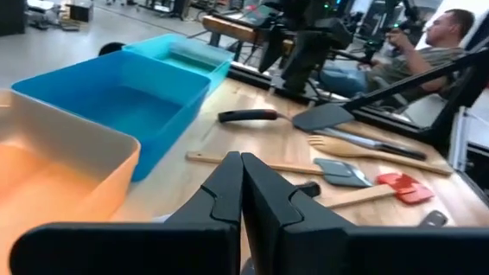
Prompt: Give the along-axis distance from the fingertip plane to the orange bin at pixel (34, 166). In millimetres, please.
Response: 174 mm more.

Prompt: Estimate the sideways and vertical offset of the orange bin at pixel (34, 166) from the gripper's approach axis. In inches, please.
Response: It's 8.2 in to the left and 3.7 in down.

